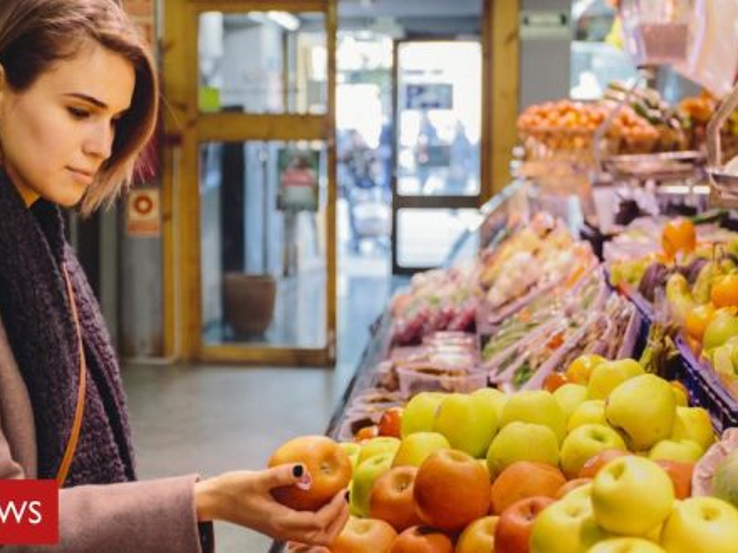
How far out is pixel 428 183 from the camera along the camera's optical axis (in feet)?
47.9

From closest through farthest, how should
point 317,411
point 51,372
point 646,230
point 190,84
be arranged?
1. point 51,372
2. point 646,230
3. point 317,411
4. point 190,84

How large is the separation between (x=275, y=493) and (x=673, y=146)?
4.53 meters

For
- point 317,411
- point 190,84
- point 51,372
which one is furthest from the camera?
point 190,84

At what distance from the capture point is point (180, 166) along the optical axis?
9.15 metres

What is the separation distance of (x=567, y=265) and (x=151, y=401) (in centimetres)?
365

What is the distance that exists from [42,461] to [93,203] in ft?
1.78

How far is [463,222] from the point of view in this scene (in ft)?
54.0

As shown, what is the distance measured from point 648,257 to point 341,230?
574 inches

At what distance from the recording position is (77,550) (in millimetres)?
1550

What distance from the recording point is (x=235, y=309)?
9.47 m

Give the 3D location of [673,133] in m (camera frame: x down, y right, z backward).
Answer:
(-0.67, 1.42, -5.79)

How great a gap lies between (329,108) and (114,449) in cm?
715

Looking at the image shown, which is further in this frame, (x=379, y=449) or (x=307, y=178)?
(x=307, y=178)

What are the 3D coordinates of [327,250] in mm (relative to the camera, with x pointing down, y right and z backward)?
(-192, -303, -9138)

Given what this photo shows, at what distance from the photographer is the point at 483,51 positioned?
408 inches

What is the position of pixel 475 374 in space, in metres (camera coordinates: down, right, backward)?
(0.29, 0.31, -3.66)

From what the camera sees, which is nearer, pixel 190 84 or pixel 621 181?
pixel 621 181

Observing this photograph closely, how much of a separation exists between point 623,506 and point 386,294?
11388 mm

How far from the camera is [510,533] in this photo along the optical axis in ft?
5.66

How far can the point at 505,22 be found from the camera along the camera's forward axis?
31.6 feet

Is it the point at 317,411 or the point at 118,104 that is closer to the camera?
the point at 118,104

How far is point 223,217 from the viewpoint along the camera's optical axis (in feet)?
32.3
